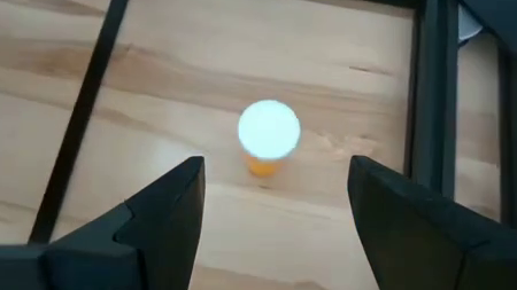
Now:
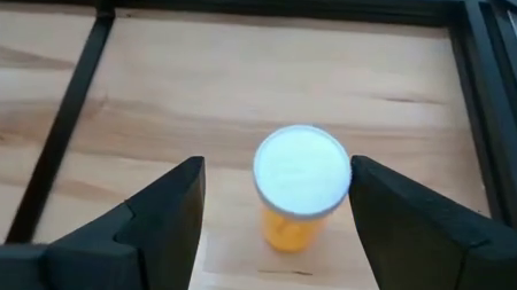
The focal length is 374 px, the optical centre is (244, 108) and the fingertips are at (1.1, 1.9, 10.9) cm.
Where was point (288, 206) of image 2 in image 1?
[259, 153]
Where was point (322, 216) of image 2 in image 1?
[282, 157]
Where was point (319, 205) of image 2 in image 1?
[281, 152]
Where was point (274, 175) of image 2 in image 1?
[251, 132]
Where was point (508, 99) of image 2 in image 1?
[437, 80]
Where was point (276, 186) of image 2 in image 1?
[253, 140]
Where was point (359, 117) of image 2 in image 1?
[327, 80]
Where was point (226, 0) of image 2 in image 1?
out of view
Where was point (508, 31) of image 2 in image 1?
[454, 23]
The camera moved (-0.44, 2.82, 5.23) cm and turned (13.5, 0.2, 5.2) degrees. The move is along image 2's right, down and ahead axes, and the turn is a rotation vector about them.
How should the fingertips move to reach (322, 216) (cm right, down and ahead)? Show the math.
Same point in image 1: (282, 157)
Lens distortion: small
Corrected for the turn = (282, 157) rotated by (-13.5, -0.2, -5.2) degrees = (292, 247)
Shift in y = 247 - 216 = 31 px
Pixels from centre = 247 - 108 = 139 px
Depth = (focal length * move down - pixels from centre * move ahead) / shift = (374 * 2.82 - 139 * 5.23) / 31 = (1054.68 - 726.97) / 31 = 327.71 / 31 = 10.6 cm
Right of the camera = (x - centre x) * depth / focal length = (322 - 244) * 10.6 / 374 = 2.2 cm
Down from the camera = (y - centre y) * depth / focal length = (216 - 108) * 10.6 / 374 = 3.1 cm
From the fingertips = (right, down, depth) - fingertips = (2.2, 3.1, 10.6) - (1.1, 1.9, 10.9) = (1.1, 1.2, -0.3) cm
If I closed now, would that point be between the fingertips? yes
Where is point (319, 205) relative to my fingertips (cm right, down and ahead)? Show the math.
Same point in image 1: (281, 152)
Lens distortion: small
Corrected for the turn = (281, 152) rotated by (-13.5, -0.2, -5.2) degrees = (290, 242)
Shift in y = 242 - 205 = 37 px
Pixels from centre = 242 - 108 = 134 px
Depth = (focal length * move down - pixels from centre * move ahead) / shift = (374 * 2.82 - 134 * 5.23) / 37 = (1054.68 - 700.82) / 37 = 353.86 / 37 = 9.6 cm
Right of the camera = (x - centre x) * depth / focal length = (319 - 244) * 9.6 / 374 = 1.9 cm
Down from the camera = (y - centre y) * depth / focal length = (205 - 108) * 9.6 / 374 = 2.5 cm
From the fingertips = (right, down, depth) - fingertips = (1.9, 2.5, 9.6) - (1.1, 1.9, 10.9) = (0.8, 0.6, -1.3) cm
If I closed now, would that point be between the fingertips? yes
